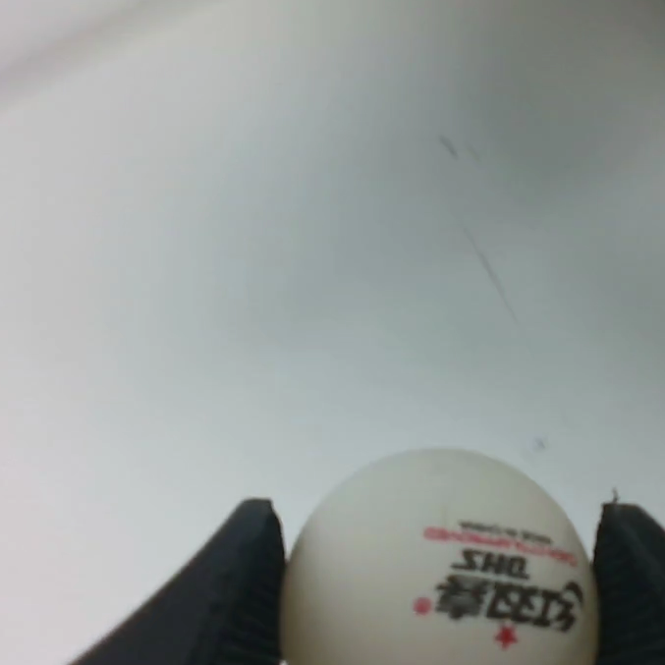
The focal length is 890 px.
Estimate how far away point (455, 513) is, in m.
0.103
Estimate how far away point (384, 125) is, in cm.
21.4
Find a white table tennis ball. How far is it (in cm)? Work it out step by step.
Pixel: (440, 601)
Edge pixels: (287, 570), (590, 570)
Span in pixels = 590 − 287 = 303 px
Real span ≈ 3.5 cm
Depth = focal length × real span ÷ span in pixels = 890 × 3.5 ÷ 303 = 10.3 cm
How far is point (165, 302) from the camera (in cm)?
21.3
